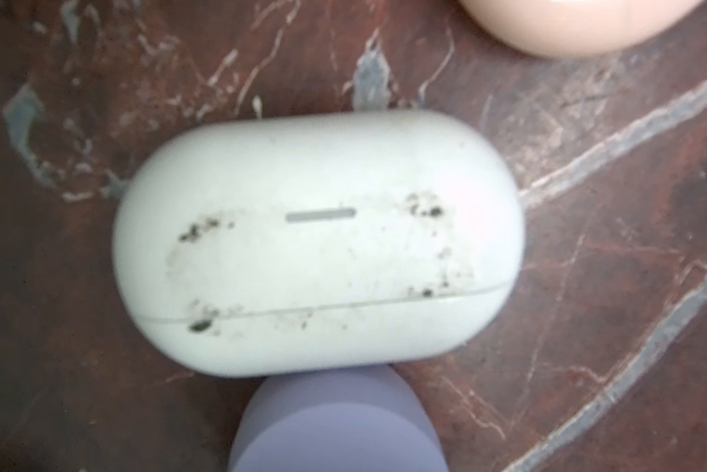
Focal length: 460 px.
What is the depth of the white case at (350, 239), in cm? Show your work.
True size ≈ 6.4 cm
Opposite edges: (114, 260), (523, 224)
Apparent size = sqrt((523 - 114)^2 + (260 - 224)^2) = 411 px
Distance from the camera = focal length * true size / apparent size = 460 * 6.4 / 411 = 7.2 cm
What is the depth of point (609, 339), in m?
0.10
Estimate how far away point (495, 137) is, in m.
0.09
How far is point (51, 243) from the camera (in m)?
0.09
